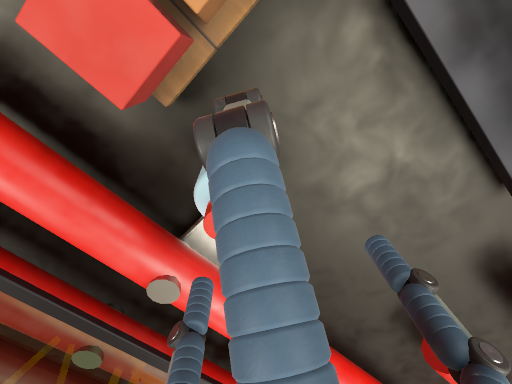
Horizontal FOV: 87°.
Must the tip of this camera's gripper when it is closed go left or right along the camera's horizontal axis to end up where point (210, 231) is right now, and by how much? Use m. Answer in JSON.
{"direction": "left", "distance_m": 0.045}

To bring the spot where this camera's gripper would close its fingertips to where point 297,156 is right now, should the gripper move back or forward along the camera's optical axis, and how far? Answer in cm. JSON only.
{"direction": "forward", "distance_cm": 15.7}

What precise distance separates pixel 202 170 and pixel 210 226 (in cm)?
6.5

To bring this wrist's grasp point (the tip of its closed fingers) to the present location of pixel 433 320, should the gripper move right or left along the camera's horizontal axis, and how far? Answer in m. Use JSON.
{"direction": "right", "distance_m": 0.069}

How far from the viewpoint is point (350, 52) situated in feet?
0.93

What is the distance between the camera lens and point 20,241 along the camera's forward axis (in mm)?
366

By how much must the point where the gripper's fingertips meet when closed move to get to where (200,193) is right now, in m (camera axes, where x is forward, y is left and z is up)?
(0.046, 0.058, 0.018)

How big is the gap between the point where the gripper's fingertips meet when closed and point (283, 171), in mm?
172

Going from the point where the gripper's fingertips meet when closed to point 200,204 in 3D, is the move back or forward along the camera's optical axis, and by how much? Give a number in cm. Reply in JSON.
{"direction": "forward", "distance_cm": 5.0}

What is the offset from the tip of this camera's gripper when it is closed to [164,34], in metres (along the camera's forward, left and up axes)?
(0.016, 0.077, 0.131)

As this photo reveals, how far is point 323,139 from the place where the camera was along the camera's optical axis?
324 mm

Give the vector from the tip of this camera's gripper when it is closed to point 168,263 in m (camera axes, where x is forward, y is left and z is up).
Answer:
(0.116, 0.107, -0.058)

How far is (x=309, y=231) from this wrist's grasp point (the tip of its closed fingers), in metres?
0.22

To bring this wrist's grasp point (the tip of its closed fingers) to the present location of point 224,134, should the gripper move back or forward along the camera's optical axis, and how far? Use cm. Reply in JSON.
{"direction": "back", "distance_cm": 11.9}

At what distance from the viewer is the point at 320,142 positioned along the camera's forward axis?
32.5 cm

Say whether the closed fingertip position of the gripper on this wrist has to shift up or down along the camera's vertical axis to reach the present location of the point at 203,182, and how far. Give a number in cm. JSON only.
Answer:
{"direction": "up", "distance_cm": 2.7}

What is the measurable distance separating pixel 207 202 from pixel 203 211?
0.57 inches

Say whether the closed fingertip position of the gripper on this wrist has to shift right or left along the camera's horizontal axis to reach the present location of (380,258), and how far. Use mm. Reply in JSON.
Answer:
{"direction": "right", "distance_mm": 64}

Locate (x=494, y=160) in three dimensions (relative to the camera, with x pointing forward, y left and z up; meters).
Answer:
(0.318, -0.282, 0.037)
